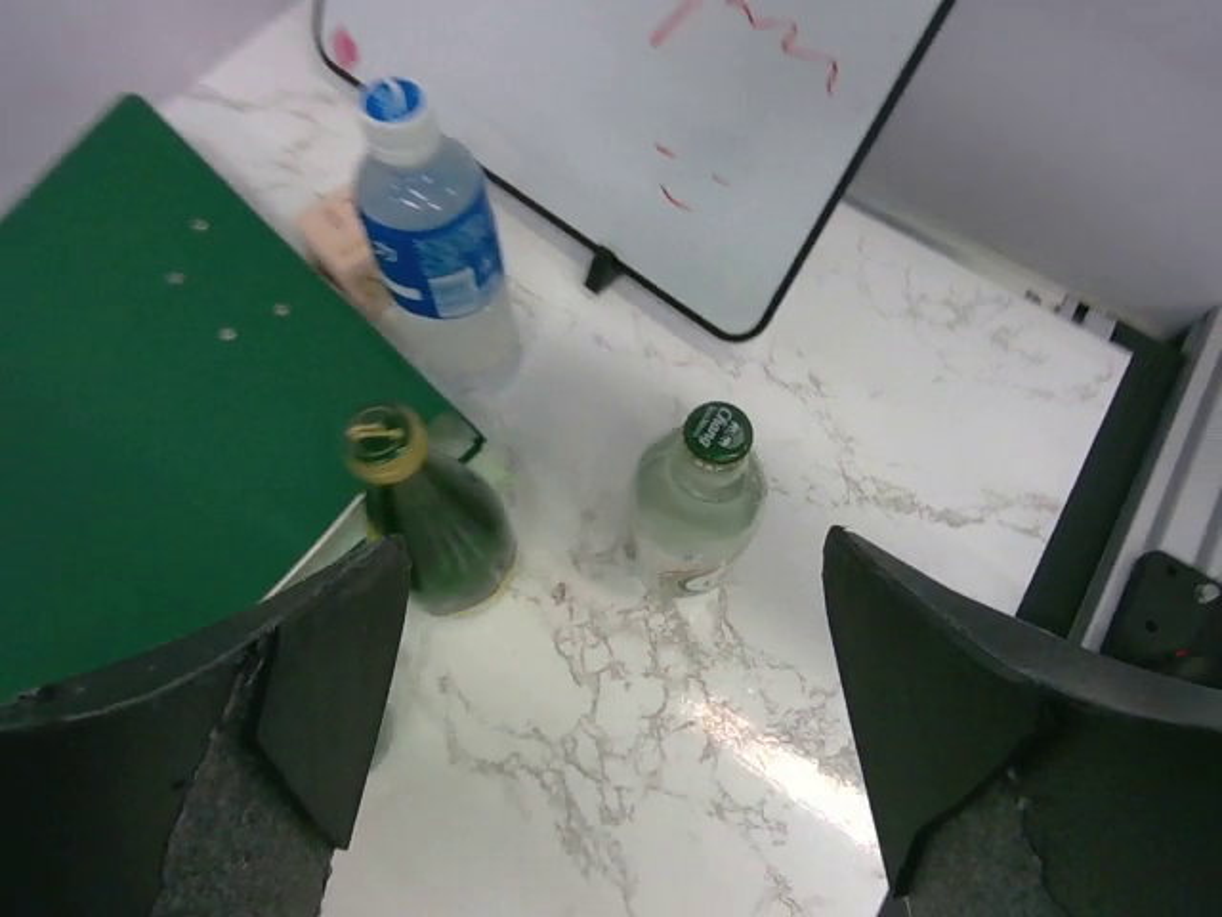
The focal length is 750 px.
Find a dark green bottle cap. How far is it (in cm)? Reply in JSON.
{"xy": [718, 434], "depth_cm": 28.9}
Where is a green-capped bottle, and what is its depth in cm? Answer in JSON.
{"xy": [697, 486], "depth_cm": 30.3}
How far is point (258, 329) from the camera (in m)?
0.42
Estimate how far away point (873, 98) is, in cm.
37.7
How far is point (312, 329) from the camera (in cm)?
41.3
